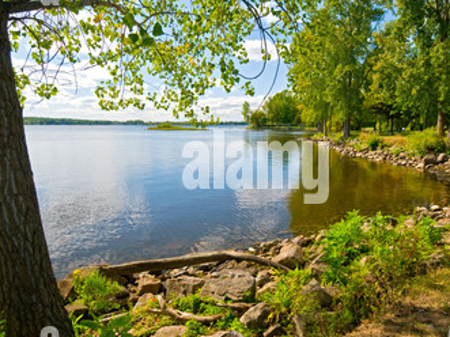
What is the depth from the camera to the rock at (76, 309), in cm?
486.7
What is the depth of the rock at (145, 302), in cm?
530.5
